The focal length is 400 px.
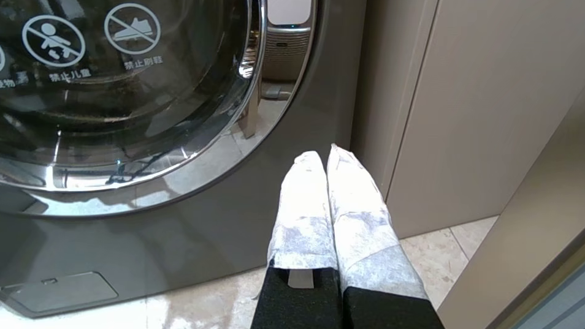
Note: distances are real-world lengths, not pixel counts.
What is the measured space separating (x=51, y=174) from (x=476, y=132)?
62.9 cm

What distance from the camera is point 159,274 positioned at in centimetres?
74.3

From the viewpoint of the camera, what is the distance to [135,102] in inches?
18.75

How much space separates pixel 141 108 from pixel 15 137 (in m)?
0.148

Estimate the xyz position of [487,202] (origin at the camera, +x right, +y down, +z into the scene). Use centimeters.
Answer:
(41.3, 8.1, 84.6)

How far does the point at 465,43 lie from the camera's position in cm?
51.6

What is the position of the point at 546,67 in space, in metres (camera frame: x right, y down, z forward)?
(0.369, -0.142, 0.585)

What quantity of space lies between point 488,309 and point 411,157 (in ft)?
1.317

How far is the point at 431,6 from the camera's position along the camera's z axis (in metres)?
0.467

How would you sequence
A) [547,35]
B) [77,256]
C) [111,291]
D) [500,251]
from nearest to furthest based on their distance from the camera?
[500,251], [547,35], [77,256], [111,291]

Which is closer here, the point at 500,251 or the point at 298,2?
the point at 500,251

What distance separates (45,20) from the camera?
0.385m

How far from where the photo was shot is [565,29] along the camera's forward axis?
54.2 cm

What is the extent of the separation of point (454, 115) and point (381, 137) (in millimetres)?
114

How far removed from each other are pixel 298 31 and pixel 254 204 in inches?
12.17

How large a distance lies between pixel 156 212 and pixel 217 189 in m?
0.101

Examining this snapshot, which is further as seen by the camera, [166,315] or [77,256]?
[166,315]

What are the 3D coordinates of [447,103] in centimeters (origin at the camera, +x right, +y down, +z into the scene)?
(22.7, -9.0, 58.8)

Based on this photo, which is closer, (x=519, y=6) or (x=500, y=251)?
(x=500, y=251)

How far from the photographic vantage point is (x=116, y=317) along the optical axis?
0.774 meters

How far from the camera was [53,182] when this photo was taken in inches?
20.00

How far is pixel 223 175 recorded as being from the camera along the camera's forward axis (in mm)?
579

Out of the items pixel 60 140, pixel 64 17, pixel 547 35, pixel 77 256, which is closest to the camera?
pixel 64 17
